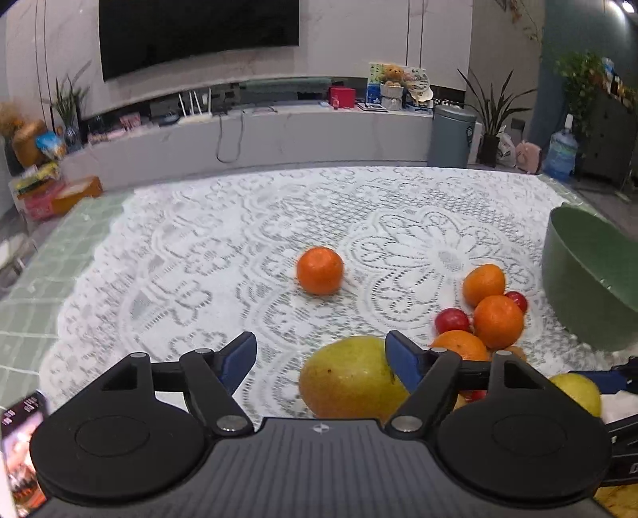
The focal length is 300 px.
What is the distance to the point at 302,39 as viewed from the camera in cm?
137.4

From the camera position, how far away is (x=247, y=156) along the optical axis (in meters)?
1.557

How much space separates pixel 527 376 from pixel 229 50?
72.44 inches

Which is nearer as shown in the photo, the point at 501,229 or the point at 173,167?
the point at 501,229

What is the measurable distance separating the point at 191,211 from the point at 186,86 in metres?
1.571

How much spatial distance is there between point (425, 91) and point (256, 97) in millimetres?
1078

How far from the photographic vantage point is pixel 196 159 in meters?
1.511

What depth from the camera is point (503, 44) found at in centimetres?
141.4

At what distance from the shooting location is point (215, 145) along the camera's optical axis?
148.3 centimetres

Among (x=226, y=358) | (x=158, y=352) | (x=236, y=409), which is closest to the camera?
(x=236, y=409)

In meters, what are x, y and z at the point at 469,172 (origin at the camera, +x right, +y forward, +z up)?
(0.311, 0.544, 0.195)

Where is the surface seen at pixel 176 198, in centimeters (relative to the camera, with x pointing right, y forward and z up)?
(-23.4, 43.8, 11.1)

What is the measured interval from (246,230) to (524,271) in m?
0.351

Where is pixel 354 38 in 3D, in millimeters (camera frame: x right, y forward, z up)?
(207, 1405, 1379)

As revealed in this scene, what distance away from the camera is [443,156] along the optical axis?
152.8cm

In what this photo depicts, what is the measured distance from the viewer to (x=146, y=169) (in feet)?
4.861

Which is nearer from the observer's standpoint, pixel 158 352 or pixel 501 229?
pixel 158 352

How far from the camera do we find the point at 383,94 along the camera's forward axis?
5.226 feet

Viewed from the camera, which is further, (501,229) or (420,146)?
(420,146)

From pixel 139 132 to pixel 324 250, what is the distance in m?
1.727

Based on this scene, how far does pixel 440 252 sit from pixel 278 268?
0.606 feet

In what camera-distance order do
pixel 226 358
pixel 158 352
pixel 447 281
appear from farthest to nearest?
pixel 447 281 > pixel 158 352 > pixel 226 358

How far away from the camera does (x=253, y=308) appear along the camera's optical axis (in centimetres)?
26.3
